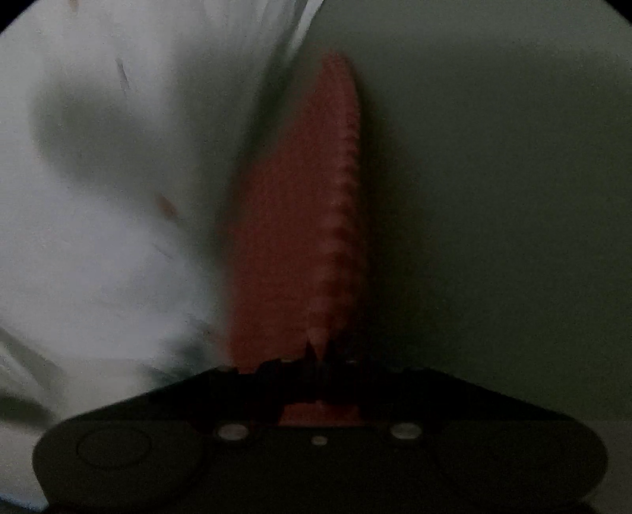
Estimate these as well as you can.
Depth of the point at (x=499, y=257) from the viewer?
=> 12.0 centimeters
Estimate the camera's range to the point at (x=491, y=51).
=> 11.5 centimeters
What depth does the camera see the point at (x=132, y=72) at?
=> 31.9 centimeters
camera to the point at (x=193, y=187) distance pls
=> 53.6 centimeters
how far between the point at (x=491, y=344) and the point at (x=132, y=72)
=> 56.8 centimeters
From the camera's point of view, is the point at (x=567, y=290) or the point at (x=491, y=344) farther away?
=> the point at (x=491, y=344)
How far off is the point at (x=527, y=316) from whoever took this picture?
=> 10.5 centimeters
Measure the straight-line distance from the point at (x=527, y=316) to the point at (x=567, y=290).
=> 2.2 centimeters
